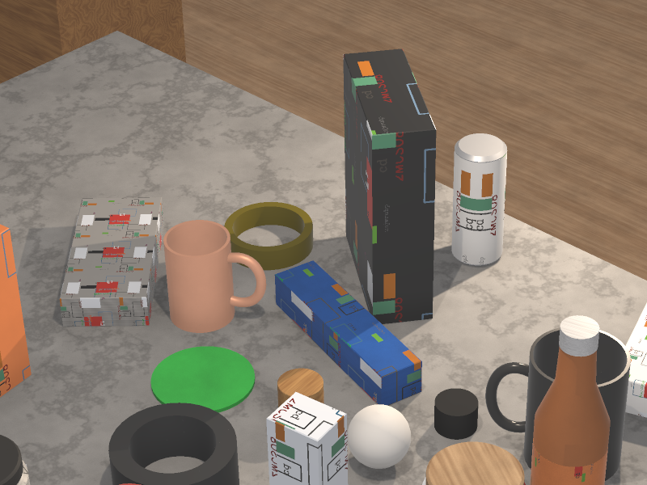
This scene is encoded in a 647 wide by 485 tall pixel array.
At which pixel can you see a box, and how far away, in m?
(348,334), 1.634 m

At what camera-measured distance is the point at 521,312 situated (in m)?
1.72

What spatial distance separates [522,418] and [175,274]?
36.3 centimetres

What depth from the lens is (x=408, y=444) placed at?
1514 millimetres

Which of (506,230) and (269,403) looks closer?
(269,403)

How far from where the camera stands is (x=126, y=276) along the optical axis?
1.72 metres

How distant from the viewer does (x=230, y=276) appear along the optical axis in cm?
169.1

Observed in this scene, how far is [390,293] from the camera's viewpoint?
5.537 feet

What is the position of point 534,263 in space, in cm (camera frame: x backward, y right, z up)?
(-179.0, 22.0, -2.1)

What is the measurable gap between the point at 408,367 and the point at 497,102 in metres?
1.99

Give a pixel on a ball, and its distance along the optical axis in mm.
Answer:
(378,436), 1498 mm

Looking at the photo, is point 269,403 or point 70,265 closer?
point 269,403

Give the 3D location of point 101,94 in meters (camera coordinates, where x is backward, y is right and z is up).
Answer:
(-2.102, -0.271, 0.180)

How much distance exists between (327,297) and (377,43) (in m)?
2.12

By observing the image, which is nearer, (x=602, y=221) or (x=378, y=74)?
(x=378, y=74)

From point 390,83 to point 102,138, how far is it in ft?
1.58

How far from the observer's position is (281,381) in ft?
5.17

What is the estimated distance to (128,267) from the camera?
5.698 ft

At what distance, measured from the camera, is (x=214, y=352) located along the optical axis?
167.0cm
